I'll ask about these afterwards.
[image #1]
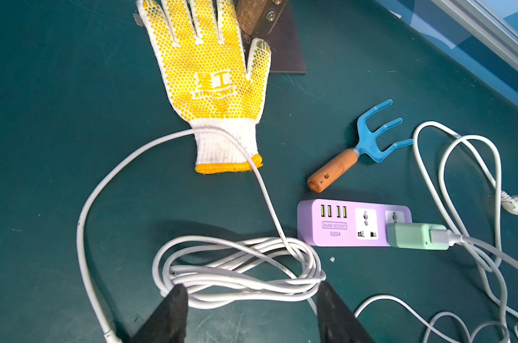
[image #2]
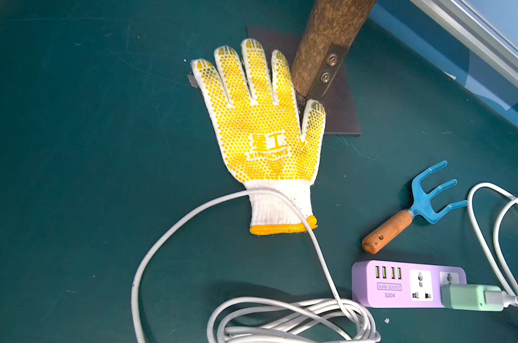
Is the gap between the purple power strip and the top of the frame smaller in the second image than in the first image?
no

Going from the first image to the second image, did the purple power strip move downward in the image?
yes

